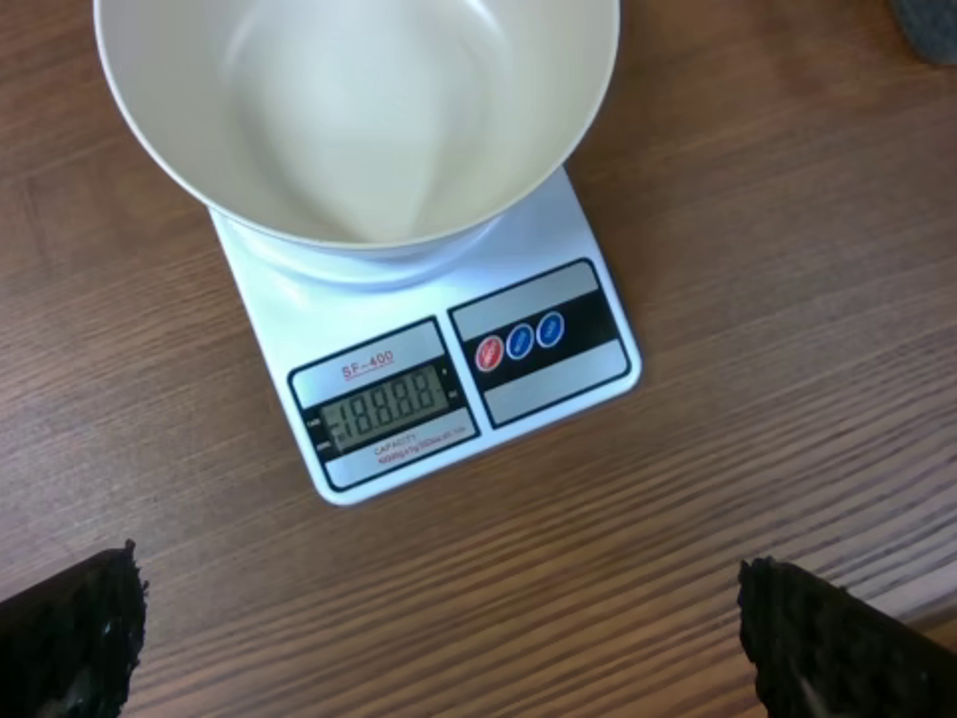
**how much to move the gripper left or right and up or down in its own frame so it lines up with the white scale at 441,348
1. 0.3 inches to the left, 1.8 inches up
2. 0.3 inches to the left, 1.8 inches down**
2. 0.3 inches to the left, 1.8 inches down

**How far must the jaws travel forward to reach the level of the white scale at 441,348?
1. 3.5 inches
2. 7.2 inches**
2. 7.2 inches

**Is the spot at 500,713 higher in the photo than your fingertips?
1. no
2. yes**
1. no

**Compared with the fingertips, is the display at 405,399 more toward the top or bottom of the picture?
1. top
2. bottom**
1. top

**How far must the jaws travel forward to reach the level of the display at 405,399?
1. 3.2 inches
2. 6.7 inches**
2. 6.7 inches

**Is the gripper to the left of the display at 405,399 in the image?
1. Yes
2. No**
2. No

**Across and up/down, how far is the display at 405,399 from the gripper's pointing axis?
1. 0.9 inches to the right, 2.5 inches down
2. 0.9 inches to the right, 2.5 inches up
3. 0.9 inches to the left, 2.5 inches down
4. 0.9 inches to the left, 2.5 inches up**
3. 0.9 inches to the left, 2.5 inches down

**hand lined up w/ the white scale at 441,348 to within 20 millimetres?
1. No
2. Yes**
1. No

